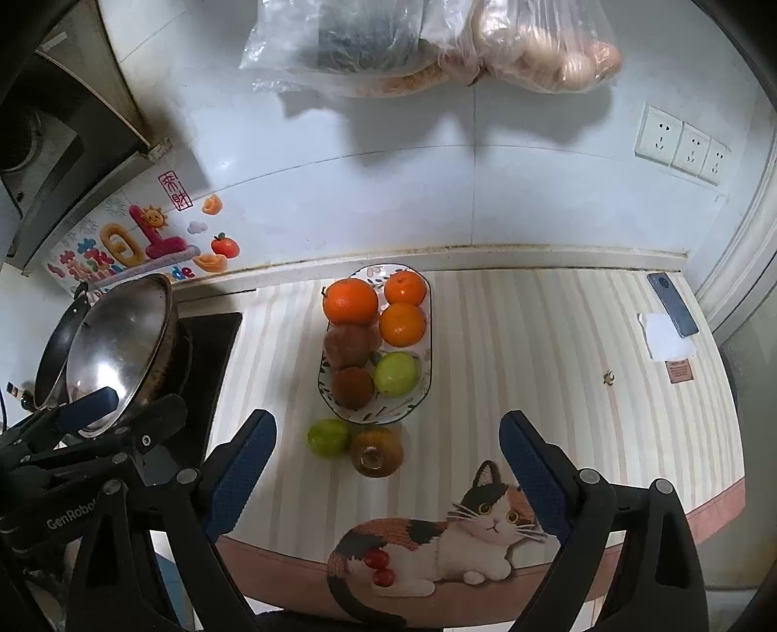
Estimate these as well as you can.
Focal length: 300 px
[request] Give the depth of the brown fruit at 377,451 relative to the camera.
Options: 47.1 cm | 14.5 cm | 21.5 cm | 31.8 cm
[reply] 31.8 cm
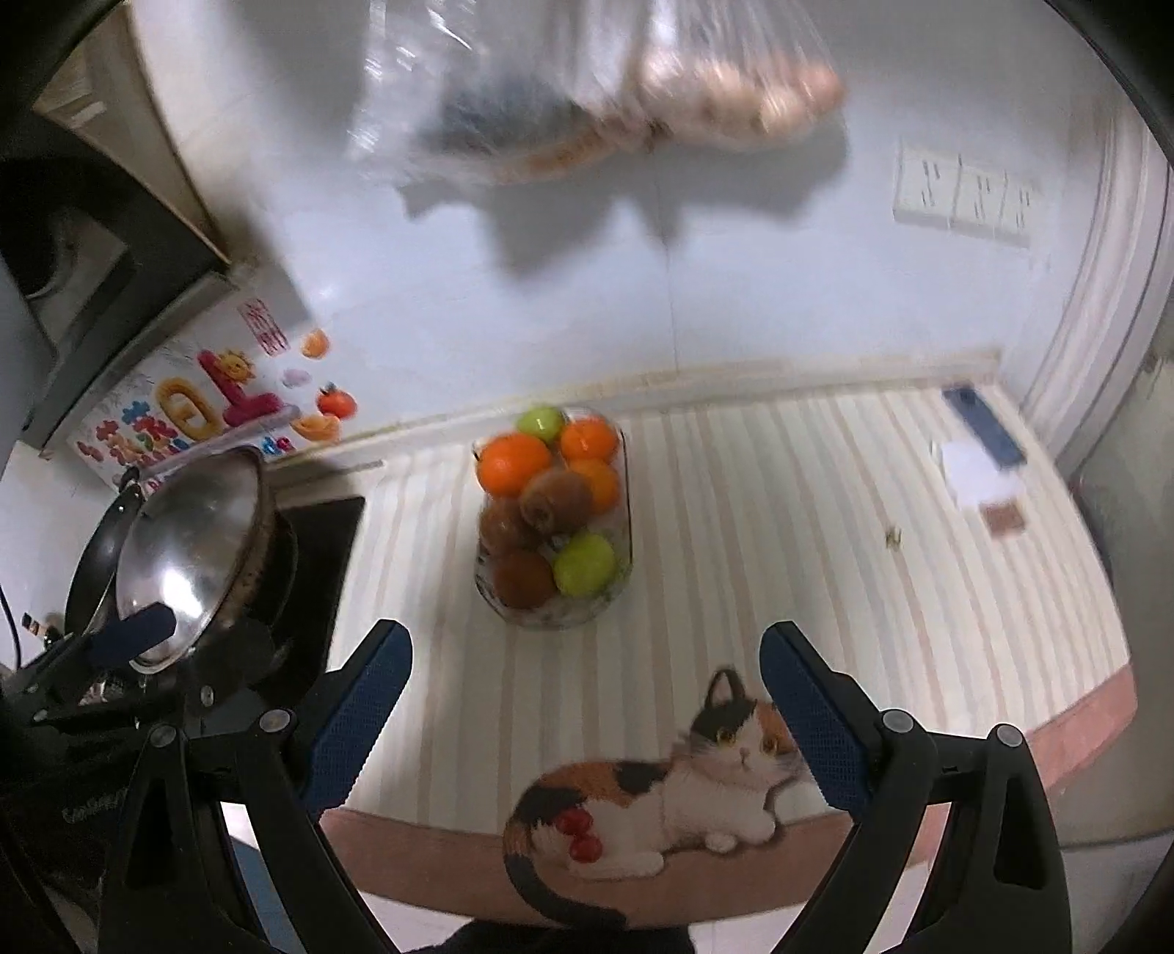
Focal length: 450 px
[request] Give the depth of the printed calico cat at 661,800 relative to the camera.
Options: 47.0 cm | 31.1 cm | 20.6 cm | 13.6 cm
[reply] 31.1 cm
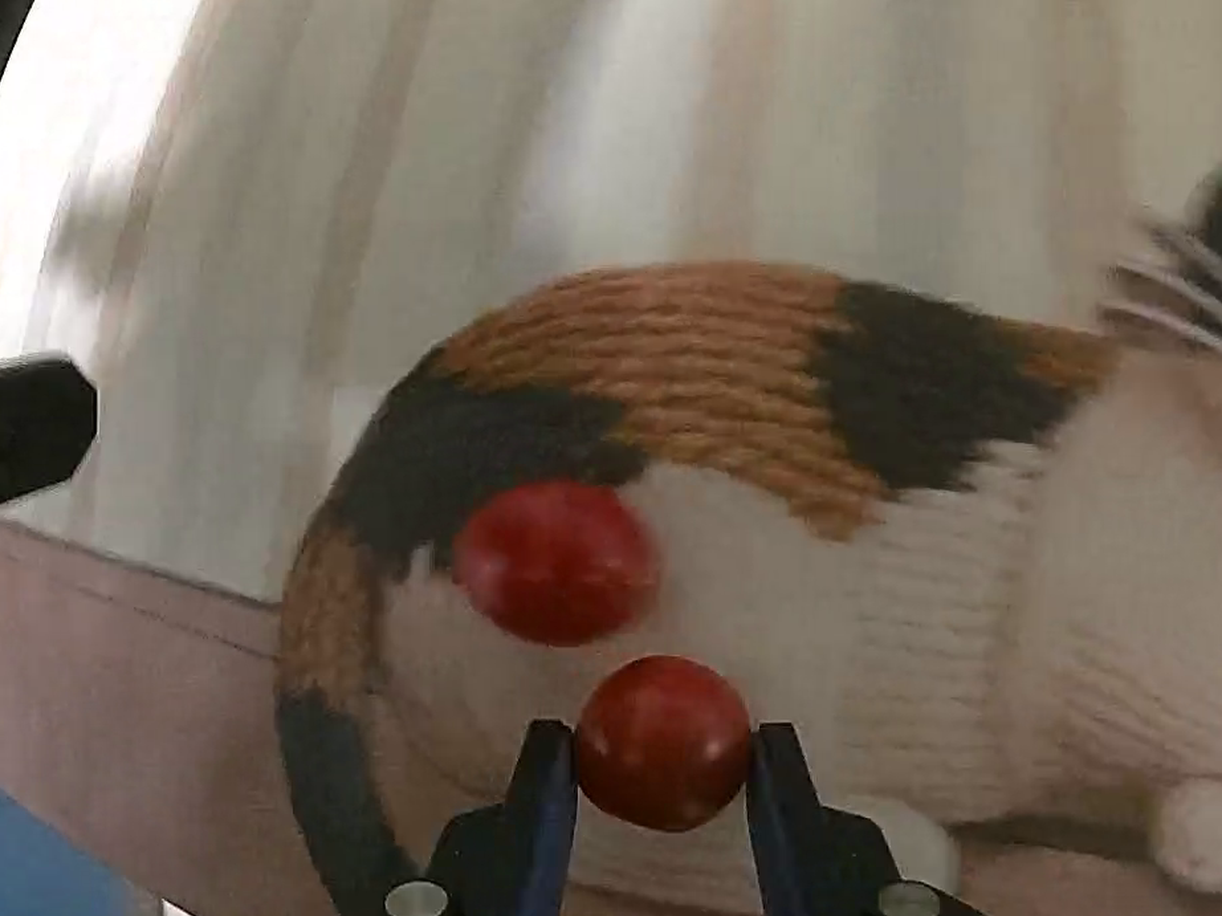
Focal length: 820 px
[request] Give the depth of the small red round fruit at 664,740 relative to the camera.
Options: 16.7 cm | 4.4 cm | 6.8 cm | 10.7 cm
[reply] 10.7 cm
